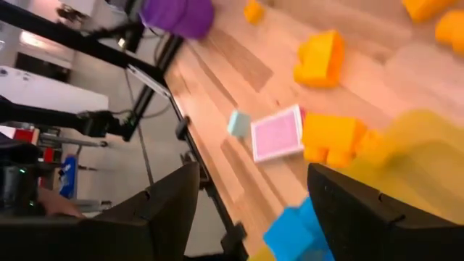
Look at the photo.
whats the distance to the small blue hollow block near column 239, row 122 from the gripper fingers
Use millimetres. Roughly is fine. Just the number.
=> 307
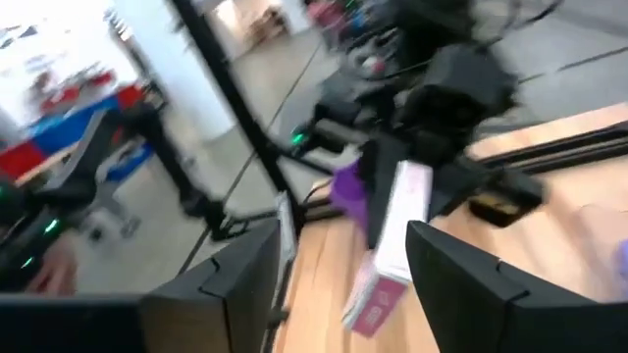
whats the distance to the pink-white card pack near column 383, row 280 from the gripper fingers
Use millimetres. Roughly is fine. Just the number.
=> 53
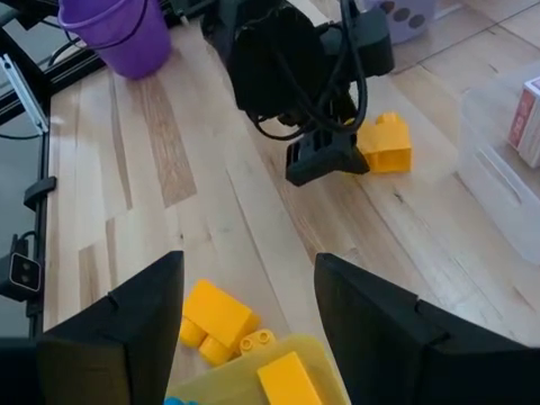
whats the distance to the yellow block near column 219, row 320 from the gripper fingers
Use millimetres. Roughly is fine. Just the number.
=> 232
